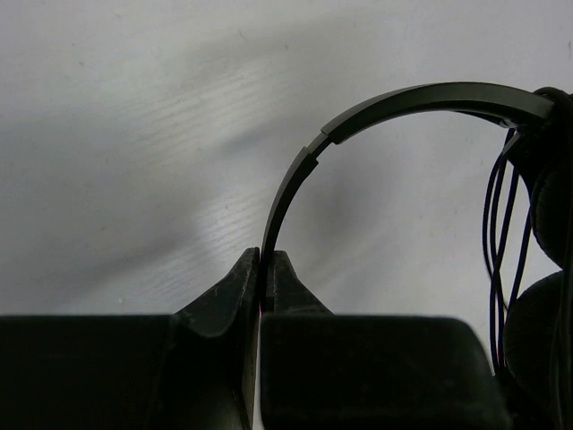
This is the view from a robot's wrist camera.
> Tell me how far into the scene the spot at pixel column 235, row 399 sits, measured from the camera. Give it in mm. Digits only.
70
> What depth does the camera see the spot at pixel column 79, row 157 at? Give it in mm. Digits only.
164
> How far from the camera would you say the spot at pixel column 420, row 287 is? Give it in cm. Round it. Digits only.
29
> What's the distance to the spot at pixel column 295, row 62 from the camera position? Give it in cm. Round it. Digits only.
20
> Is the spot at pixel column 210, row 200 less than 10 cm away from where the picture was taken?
nope
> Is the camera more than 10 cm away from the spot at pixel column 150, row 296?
yep
